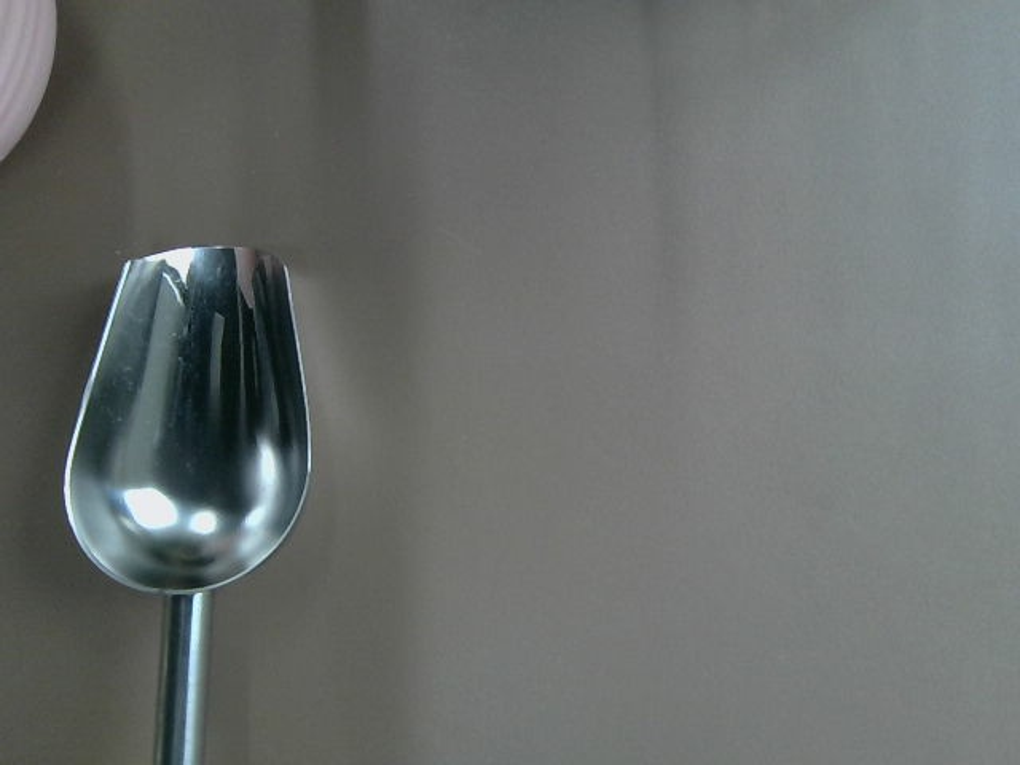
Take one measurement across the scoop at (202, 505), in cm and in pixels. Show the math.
True size ≈ 9.4 cm
Edges: (65, 470), (291, 528)
Apparent size = √((291 - 65)² + (528 - 470)²) = 233 px
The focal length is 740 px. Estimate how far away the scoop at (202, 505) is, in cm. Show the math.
Distance = focal length · true size / apparent size = 740 · 9.4 / 233 = 29.9 cm
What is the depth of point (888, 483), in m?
0.330
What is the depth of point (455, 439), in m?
0.332
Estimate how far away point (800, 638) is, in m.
0.330
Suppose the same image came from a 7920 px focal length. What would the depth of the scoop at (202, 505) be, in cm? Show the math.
Distance = focal length · true size / apparent size = 7920 · 9.4 / 233 = 319.5 cm
